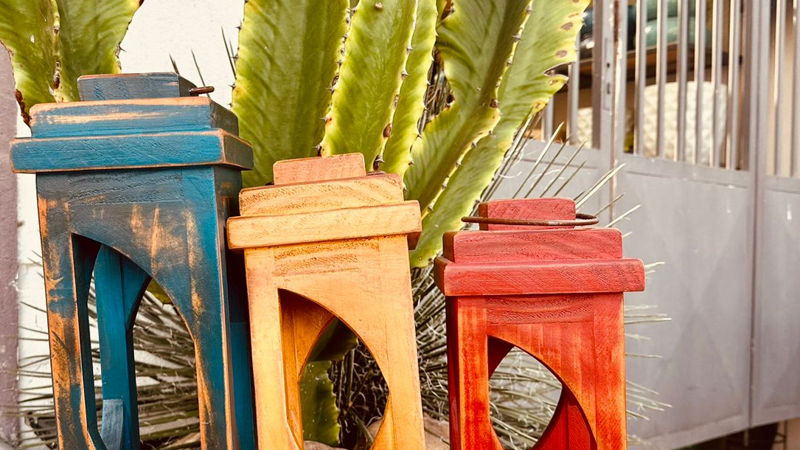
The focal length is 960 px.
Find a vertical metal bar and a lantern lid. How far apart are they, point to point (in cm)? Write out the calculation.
Vertical metal bar: pixel (756, 40), depth: about 247.3 cm
Lantern lid: pixel (131, 127), depth: about 65.6 cm
Gap across the image: about 129.0 cm
Depth gap = 247.3 - 65.6 = 181.7 cm
Total distance = sqrt(gap across the image^2 + depth gap^2) = sqrt(129.0^2 + 181.7^2) = 222.8 cm
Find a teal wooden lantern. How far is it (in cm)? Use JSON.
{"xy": [124, 240], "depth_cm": 66.5}
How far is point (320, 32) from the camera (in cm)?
86.3
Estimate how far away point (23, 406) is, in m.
1.281
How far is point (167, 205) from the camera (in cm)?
66.1
